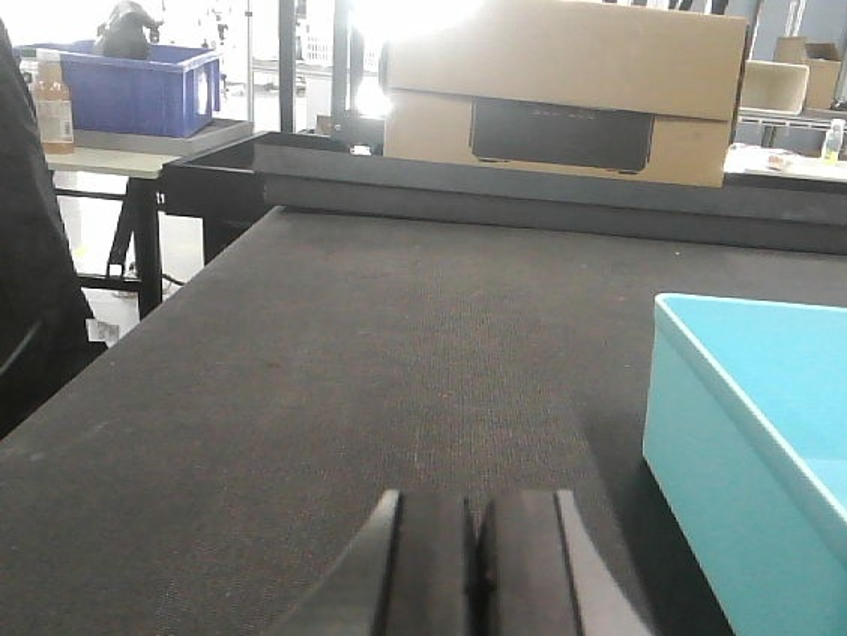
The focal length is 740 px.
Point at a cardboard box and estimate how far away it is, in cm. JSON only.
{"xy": [563, 90], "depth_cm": 96.9}
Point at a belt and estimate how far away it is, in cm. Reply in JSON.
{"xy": [302, 391], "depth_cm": 51.9}
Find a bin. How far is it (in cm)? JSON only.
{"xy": [811, 498], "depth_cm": 24.6}
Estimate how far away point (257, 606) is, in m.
0.318
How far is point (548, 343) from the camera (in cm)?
63.8
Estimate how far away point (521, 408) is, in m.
0.518
